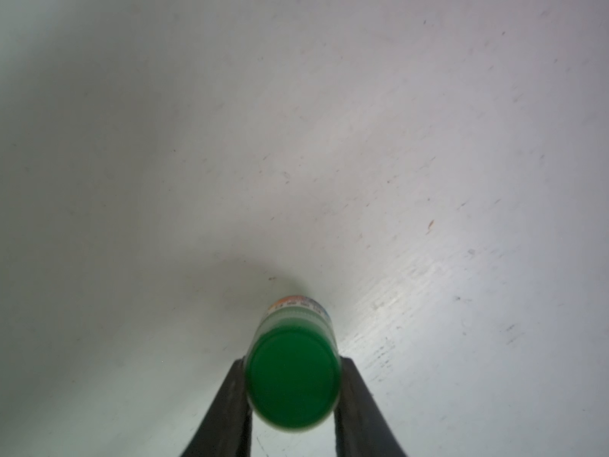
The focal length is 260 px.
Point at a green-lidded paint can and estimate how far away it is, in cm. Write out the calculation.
Pixel: (292, 359)
Endpoints: (245, 367), (339, 359)
Span in the image = √((339 − 245)² + (367 − 359)²) = 94 px
True span ≈ 3.1 cm
Depth = focal length × true span ÷ span in the image = 260 × 3.1 ÷ 94 = 8.6 cm
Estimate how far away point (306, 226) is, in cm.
12.7
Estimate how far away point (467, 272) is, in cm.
12.5
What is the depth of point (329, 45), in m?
0.119
